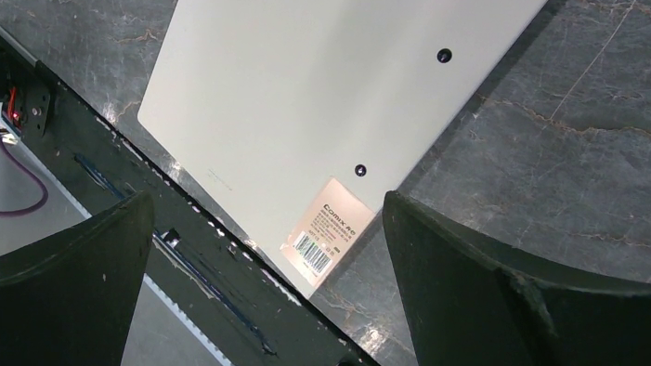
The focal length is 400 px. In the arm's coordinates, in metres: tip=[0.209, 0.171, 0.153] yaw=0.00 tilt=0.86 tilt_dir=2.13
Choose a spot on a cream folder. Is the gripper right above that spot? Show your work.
Cream folder: pixel (345, 68)
Going straight down, the gripper lands at: (375, 145)
Error right in the image ≈ -0.024 m
Error up in the image ≈ 0.049 m
Image right, in the arm's axes = (cos(yaw), sin(yaw)) = (cos(0.00), sin(0.00)) = (1.000, 0.000)
Image up, in the arm's axes = (-sin(yaw), cos(yaw)) = (0.000, 1.000)
Move = error right * image right + error up * image up = -0.024 * (1.000, 0.000) + 0.049 * (0.000, 1.000) = (-0.024, 0.049) m
Target = tip + move = (0.209, 0.171) + (-0.024, 0.049) = (0.185, 0.220) m
Distance to move = sqrt((-0.024)^2 + 0.049^2) = 0.055 m
Lined up (within 0.02 m)? 0.055 >= 0.02, so no
